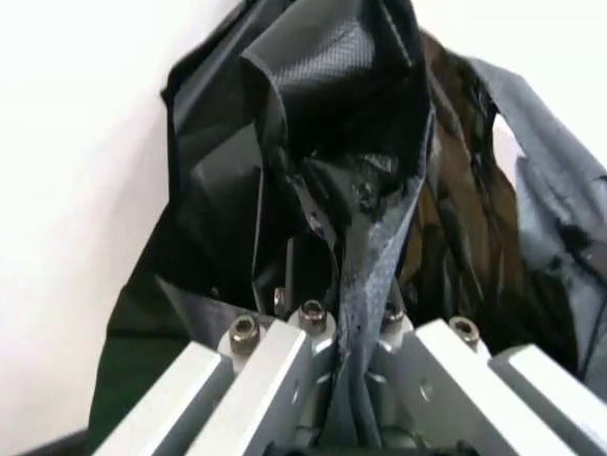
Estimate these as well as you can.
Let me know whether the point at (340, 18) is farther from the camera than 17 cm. no
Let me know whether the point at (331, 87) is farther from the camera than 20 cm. no
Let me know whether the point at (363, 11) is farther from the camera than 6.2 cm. yes
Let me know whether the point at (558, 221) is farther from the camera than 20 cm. no
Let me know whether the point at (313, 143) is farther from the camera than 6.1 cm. yes
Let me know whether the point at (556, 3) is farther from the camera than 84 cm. no
